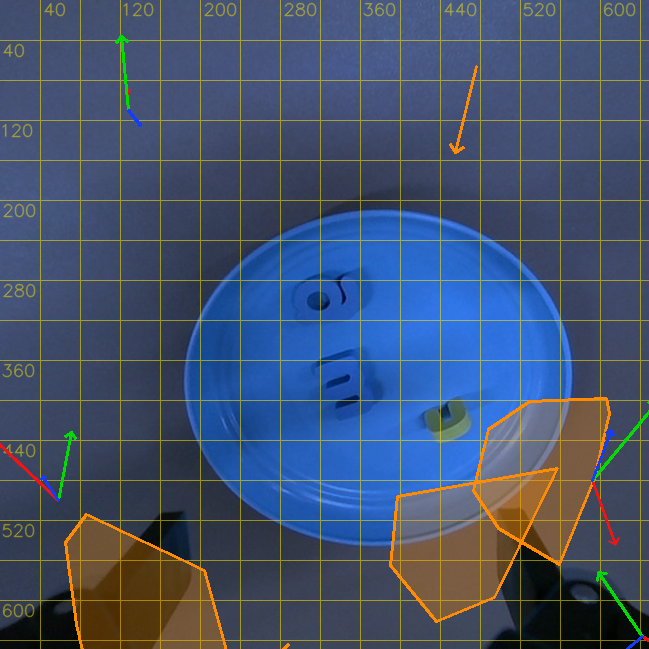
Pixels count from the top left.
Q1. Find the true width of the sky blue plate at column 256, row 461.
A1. 19.5 centimeters

